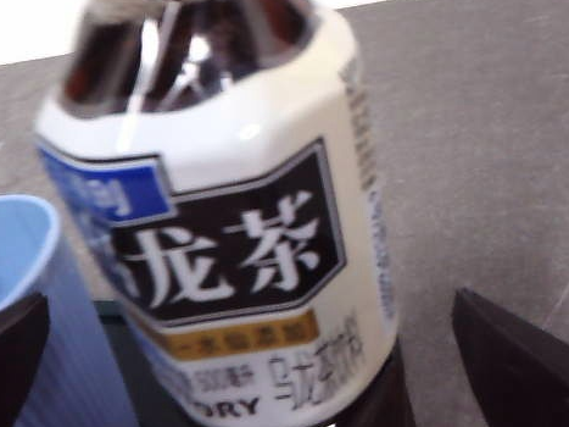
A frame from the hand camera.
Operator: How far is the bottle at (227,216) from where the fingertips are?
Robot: 45 millimetres
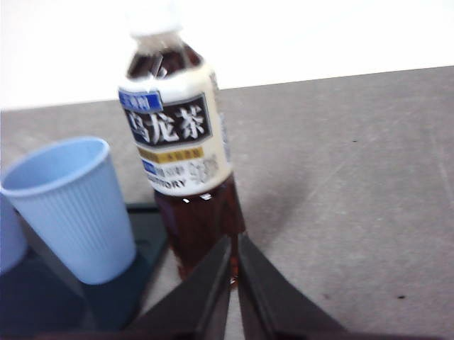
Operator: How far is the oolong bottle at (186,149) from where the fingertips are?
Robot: 85 millimetres
